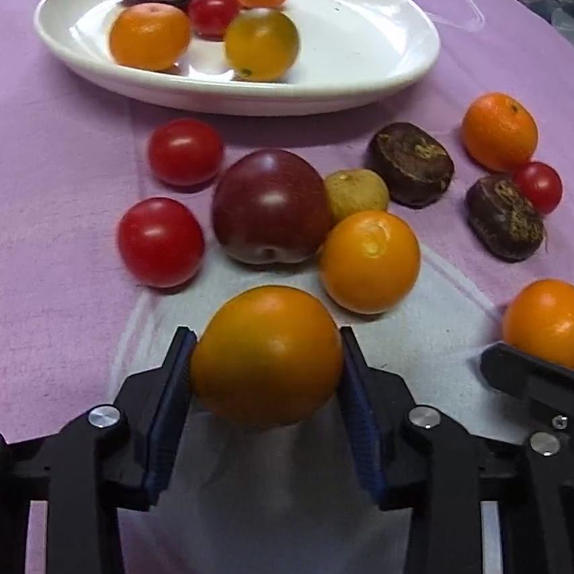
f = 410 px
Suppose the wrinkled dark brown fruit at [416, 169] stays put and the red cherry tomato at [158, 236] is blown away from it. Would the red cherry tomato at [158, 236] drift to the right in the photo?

No.

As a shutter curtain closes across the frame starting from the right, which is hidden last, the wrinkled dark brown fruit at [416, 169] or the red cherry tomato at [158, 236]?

The red cherry tomato.

